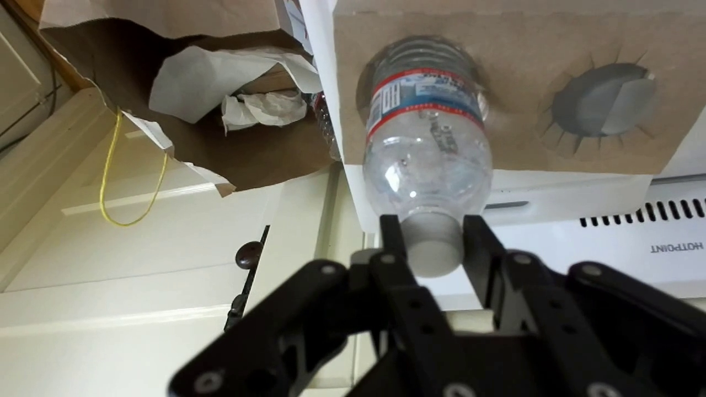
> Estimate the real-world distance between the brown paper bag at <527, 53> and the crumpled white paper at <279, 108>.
~0.433 meters
